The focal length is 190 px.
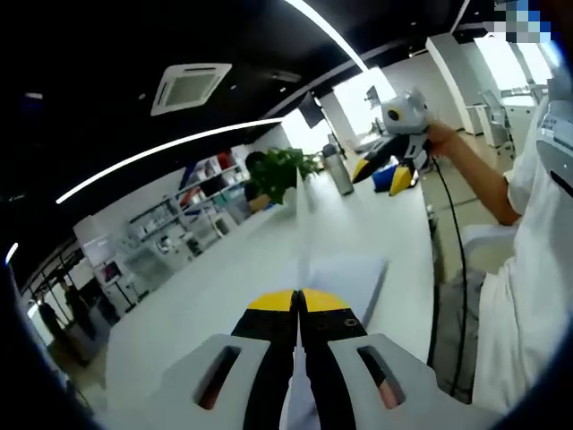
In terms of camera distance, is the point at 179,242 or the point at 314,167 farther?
the point at 179,242

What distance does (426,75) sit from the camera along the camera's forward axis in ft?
10.509

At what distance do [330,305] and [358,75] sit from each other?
5808 millimetres

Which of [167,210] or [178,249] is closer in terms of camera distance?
[178,249]

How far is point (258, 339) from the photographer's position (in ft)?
0.201

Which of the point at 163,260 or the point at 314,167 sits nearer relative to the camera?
the point at 314,167

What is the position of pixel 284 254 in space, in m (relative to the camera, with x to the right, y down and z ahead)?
(-0.034, 0.135, 0.566)

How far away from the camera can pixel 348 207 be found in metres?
0.676

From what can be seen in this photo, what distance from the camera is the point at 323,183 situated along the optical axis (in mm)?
1378

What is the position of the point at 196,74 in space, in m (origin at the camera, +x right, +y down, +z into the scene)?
(-1.204, -1.646, 1.626)

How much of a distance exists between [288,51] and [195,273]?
3.776m

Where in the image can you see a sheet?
(300, 408)

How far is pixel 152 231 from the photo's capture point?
379.6cm

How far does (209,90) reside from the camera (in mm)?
2111

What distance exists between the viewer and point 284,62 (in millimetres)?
2980

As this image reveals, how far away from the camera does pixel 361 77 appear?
409.4 centimetres

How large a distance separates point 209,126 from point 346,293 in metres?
4.975

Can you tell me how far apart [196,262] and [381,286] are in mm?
1049
